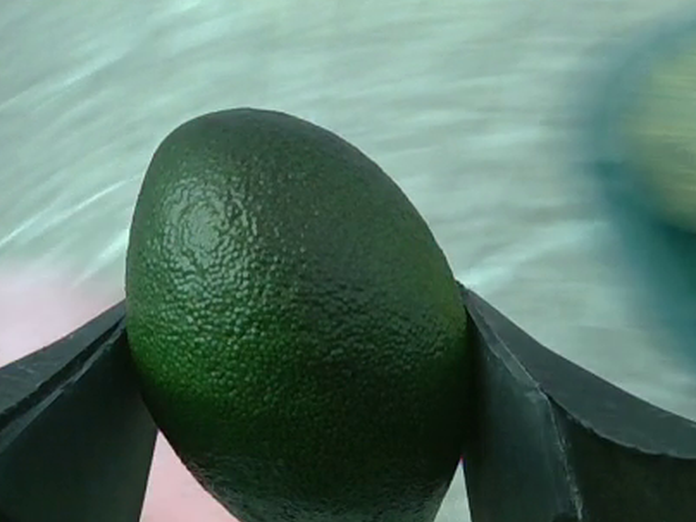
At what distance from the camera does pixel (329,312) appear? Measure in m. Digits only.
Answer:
0.103
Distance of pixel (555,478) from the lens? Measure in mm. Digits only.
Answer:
78
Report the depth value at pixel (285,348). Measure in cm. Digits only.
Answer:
10.2
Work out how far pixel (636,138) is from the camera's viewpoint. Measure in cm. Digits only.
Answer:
37.0
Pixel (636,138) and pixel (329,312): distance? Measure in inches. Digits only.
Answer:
12.6
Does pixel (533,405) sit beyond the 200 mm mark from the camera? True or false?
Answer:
False
